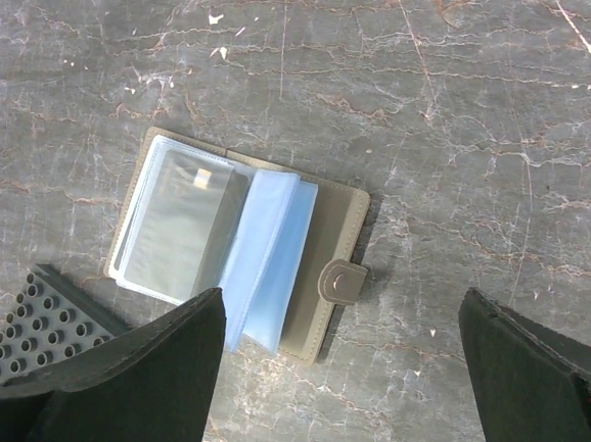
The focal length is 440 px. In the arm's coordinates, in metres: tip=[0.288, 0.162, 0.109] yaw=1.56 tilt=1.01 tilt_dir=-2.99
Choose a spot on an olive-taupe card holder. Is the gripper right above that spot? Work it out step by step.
Olive-taupe card holder: pixel (328, 281)
Spot straight below the gripper: (390, 293)
Error right in the image: about -0.026 m
Error up in the image: about 0.006 m
Image right, in the arm's axes = (cos(yaw), sin(yaw)) = (cos(1.56), sin(1.56)) = (0.011, 1.000)
Image up, in the arm's axes = (-sin(yaw), cos(yaw)) = (-1.000, 0.011)
Move = error right * image right + error up * image up = -0.026 * (0.011, 1.000) + 0.006 * (-1.000, 0.011) = (-0.006, -0.026) m
New position = tip + move = (0.288, 0.162) + (-0.006, -0.026) = (0.282, 0.136) m
Distance to move = sqrt((-0.006)^2 + (-0.026)^2) = 0.027 m
Lined up (within 0.02 m)? 0.027 >= 0.02, so no
